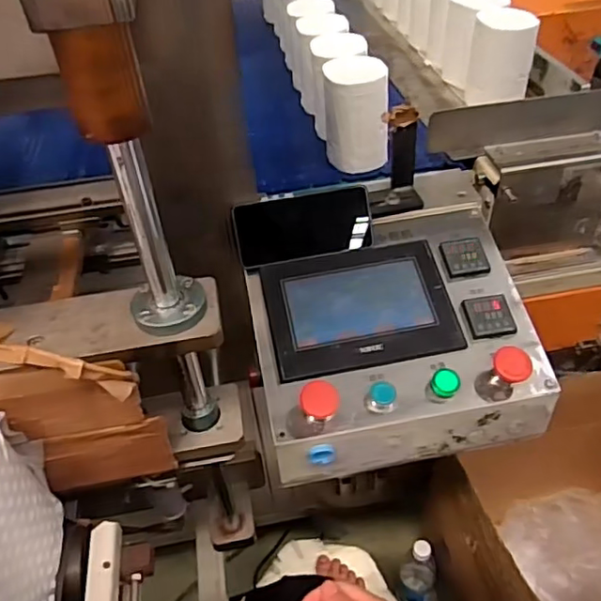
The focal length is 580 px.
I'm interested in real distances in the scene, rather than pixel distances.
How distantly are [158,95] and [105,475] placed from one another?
0.352 metres

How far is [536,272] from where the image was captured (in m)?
0.860

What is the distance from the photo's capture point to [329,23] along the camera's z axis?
2.980 ft

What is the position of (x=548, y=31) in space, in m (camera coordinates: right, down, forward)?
(0.453, -0.491, 1.057)

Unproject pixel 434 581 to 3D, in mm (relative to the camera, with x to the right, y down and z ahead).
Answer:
(274, 576, 1187)

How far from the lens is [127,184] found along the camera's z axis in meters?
0.347

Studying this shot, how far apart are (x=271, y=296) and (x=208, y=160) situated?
0.167 m

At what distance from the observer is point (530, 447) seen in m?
1.328

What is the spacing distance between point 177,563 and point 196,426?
36.92 inches

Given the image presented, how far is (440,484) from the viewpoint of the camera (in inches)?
40.16

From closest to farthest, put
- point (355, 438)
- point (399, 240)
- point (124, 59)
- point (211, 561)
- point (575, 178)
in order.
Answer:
point (124, 59) < point (355, 438) < point (399, 240) < point (575, 178) < point (211, 561)

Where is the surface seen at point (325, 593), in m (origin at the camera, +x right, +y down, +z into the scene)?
(0.021, 0.250, 0.493)

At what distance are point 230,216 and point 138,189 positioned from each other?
32.1cm

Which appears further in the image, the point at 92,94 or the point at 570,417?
the point at 570,417

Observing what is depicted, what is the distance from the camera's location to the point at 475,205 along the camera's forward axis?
2.397 ft

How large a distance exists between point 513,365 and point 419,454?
0.473 ft

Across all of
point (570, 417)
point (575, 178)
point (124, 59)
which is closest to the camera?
point (124, 59)

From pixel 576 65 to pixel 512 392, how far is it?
76.0cm

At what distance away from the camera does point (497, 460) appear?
4.298 ft

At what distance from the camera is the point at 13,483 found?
15.45 inches

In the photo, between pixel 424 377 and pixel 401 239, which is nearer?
pixel 424 377

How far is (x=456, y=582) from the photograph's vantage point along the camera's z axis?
104.9 centimetres

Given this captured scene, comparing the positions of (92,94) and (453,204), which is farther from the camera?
(453,204)
